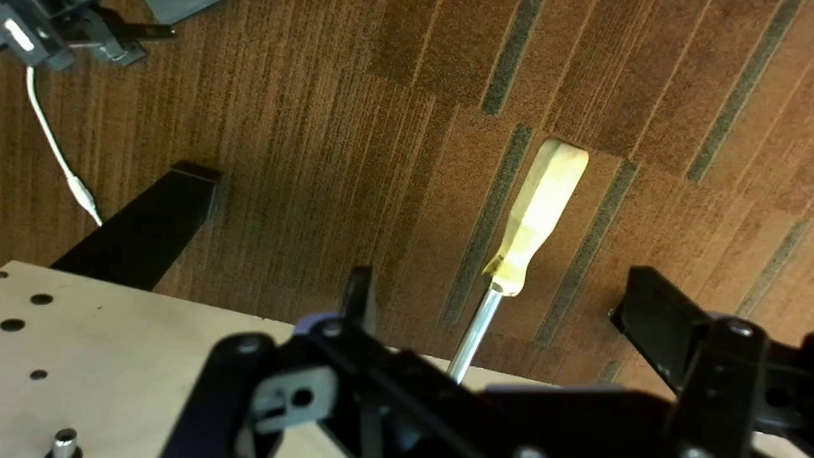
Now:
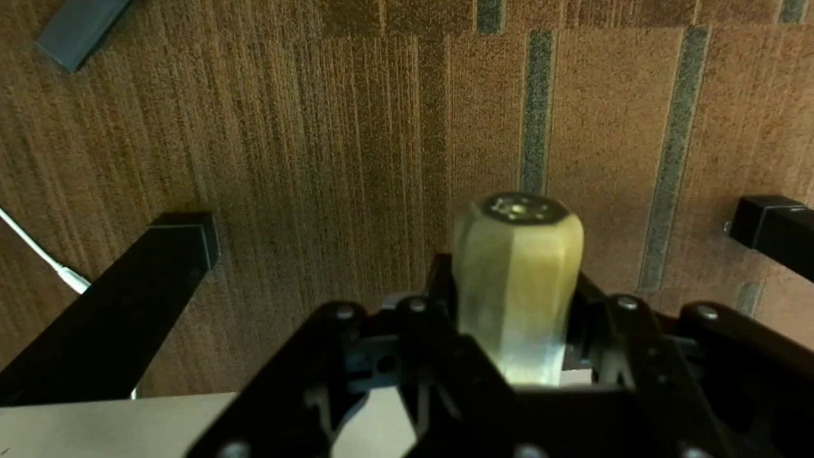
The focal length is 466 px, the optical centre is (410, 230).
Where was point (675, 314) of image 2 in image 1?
[555, 368]
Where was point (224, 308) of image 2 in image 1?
[201, 254]
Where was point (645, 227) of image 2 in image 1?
[553, 294]
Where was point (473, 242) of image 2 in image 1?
moved
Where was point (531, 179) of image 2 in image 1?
[482, 231]
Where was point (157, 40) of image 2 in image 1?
[236, 26]
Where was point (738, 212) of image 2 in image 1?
[620, 304]
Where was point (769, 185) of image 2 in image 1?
hidden
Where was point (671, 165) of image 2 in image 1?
[585, 254]
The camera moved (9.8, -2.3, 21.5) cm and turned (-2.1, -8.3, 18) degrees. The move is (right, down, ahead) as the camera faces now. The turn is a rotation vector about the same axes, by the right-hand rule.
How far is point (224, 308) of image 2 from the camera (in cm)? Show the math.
Match in image 1: (201, 254)
Lens distortion: small
With the camera's turn undone = (201, 254) rotated by (2.1, 8.3, -18) degrees = (291, 286)
Parallax in x = 291 - 224 = 67 px
Pixels from centre = 291 - 410 = -119 px
Depth = (focal length * move right - pixels from centre * move ahead) / parallax = (466 * 9.8 - (-119) * 21.5) / 67 = (4566.8 - (-2558.5)) / 67 = 7125.3 / 67 = 106.3 cm
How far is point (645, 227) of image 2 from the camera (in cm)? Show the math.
Match in image 1: (553, 294)
Lens distortion: small
With the camera's turn undone = (553, 294) rotated by (2.1, 8.3, -18) degrees = (640, 219)
Parallax in y = 219 - 227 = -8 px, too small to triangulate
Estimated depth ≈ 108.1 cm
